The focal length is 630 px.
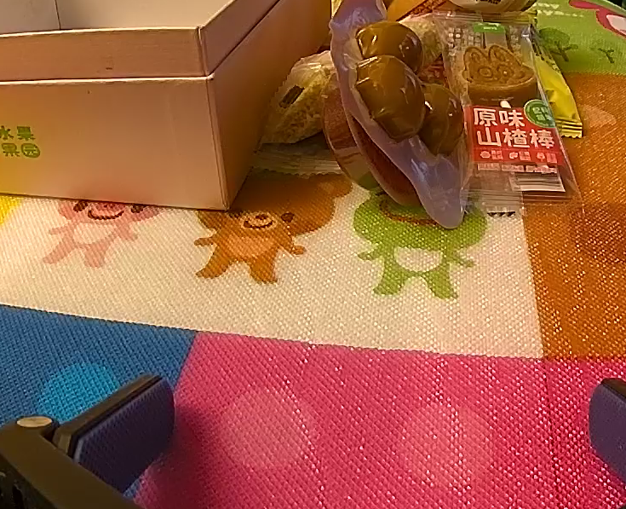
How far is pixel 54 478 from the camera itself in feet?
0.250

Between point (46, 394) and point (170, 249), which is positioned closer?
point (46, 394)

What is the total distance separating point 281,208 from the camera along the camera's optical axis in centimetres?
22.9

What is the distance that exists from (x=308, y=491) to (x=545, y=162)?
0.482ft

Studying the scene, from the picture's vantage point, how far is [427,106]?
205mm

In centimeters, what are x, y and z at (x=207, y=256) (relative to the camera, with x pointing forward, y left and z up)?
(20.9, 3.5, -0.1)

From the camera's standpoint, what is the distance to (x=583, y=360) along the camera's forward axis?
16.3cm

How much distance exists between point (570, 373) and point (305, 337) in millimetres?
74

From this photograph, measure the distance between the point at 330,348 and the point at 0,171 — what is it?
157 millimetres

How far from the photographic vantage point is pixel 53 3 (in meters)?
0.367

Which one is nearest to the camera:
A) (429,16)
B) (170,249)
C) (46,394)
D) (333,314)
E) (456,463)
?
(456,463)

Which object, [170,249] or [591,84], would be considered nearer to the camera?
[170,249]

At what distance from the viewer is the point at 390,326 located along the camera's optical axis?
7.10 inches

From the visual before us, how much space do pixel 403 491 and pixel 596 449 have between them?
0.152 feet

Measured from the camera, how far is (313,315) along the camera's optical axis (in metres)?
0.185

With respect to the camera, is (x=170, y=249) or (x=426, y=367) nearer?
(x=426, y=367)

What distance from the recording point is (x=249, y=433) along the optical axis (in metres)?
0.154

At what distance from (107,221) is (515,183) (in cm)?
14.9

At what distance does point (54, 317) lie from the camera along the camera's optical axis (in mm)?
189

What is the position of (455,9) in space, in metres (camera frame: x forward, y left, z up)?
(0.275, -0.065, 0.114)

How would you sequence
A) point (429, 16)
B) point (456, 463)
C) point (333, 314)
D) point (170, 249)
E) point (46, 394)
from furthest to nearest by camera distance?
point (429, 16), point (170, 249), point (333, 314), point (46, 394), point (456, 463)

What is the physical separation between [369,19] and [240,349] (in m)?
0.132

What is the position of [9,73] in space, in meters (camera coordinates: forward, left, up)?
(0.203, 0.110, 0.063)
